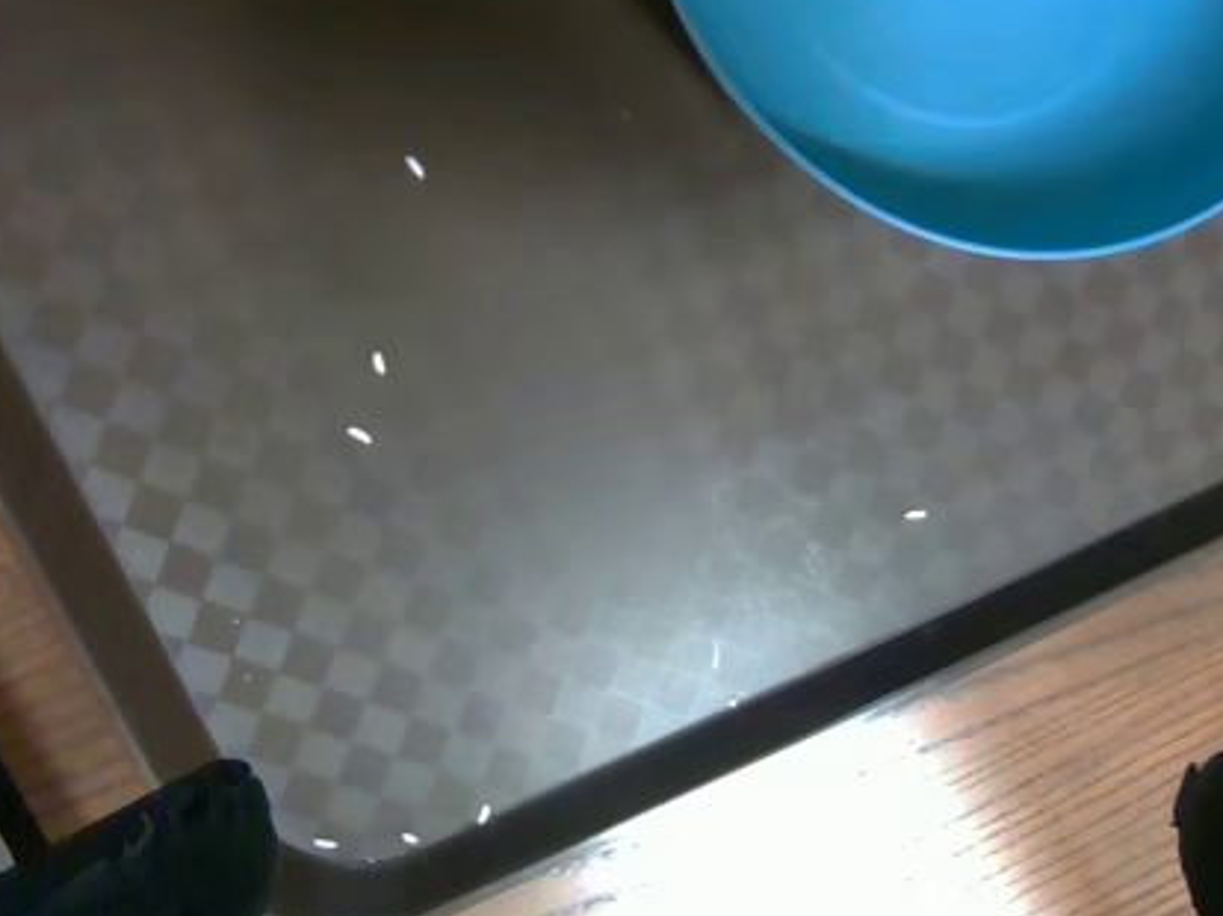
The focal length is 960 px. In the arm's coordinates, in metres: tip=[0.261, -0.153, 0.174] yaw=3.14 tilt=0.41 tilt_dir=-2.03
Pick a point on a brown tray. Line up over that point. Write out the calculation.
Brown tray: pixel (539, 462)
Spot straight below the gripper: (596, 531)
Error right in the picture ≈ -0.016 m
Error up in the picture ≈ 0.020 m
Picture right, in the arm's axes = (cos(yaw), sin(yaw)) = (cos(3.14), sin(3.14)) = (-1.000, 0.002)
Picture up, in the arm's axes = (-sin(yaw), cos(yaw)) = (-0.002, -1.000)
Move = error right × picture right + error up × picture up = -0.016 × (-1.000, 0.002) + 0.020 × (-0.002, -1.000) = (0.016, -0.020) m
Target = tip + move = (0.261, -0.153) + (0.016, -0.020) = (0.277, -0.173) m
Length of the move = √(0.016² + (-0.020)²) = 0.026 m
Already lined up (within 0.02 m)? 0.026 ≥ 0.02, so no
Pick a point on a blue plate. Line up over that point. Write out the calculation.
Blue plate: pixel (1044, 93)
Spot straight below the gripper: (596, 531)
Error right in the picture ≈ 0.129 m
Error up in the picture ≈ 0.127 m
Picture right, in the arm's axes = (cos(yaw), sin(yaw)) = (cos(3.14), sin(3.14)) = (-1.000, 0.002)
Picture up, in the arm's axes = (-sin(yaw), cos(yaw)) = (-0.002, -1.000)
Move = error right × picture right + error up × picture up = 0.129 × (-1.000, 0.002) + 0.127 × (-0.002, -1.000) = (-0.129, -0.127) m
Target = tip + move = (0.261, -0.153) + (-0.129, -0.127) = (0.132, -0.280) m
Length of the move = √((-0.129)² + (-0.127)²) = 0.181 m
Already lined up (within 0.02 m)? 0.181 ≥ 0.02, so no
